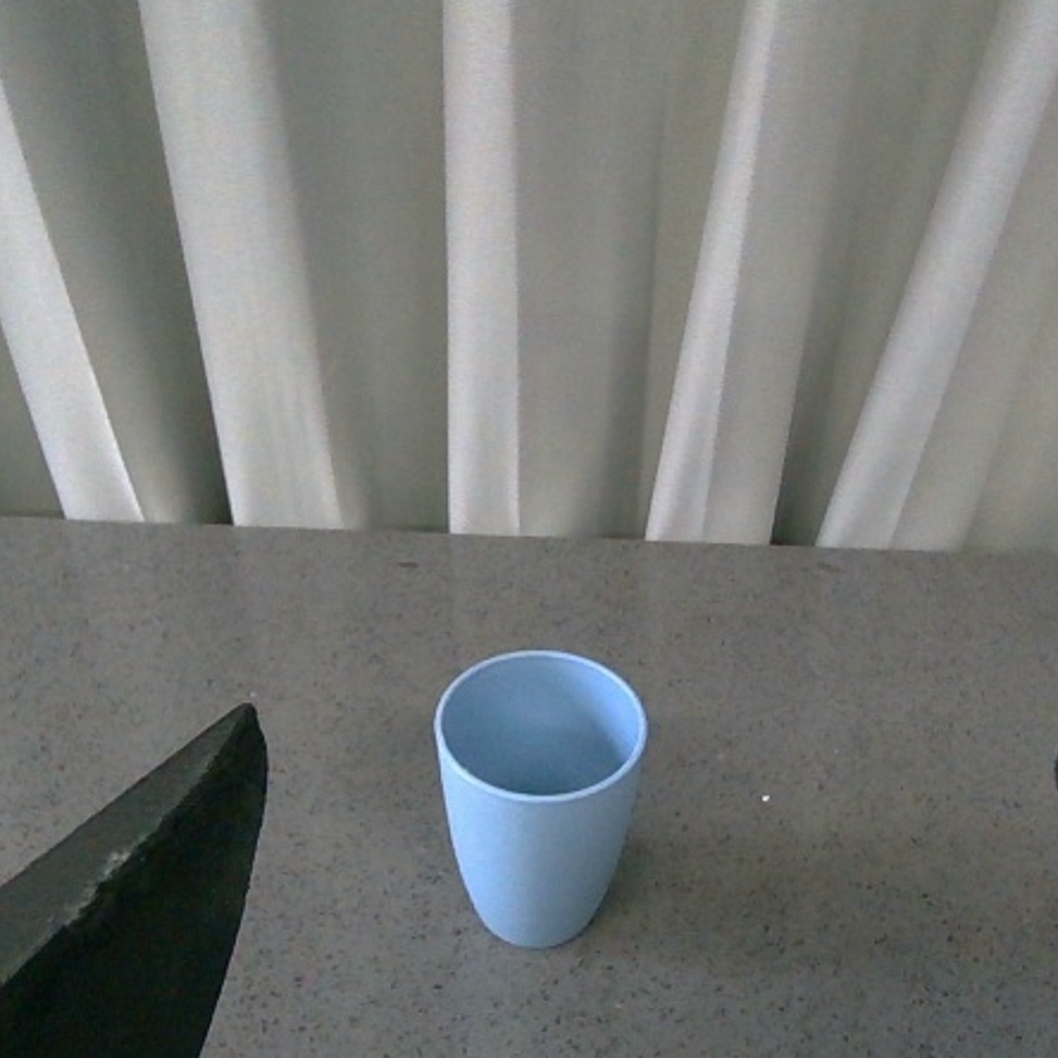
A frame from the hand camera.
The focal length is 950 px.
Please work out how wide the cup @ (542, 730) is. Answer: Approx. 6.8 centimeters.
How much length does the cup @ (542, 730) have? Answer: Approx. 11.7 centimeters.
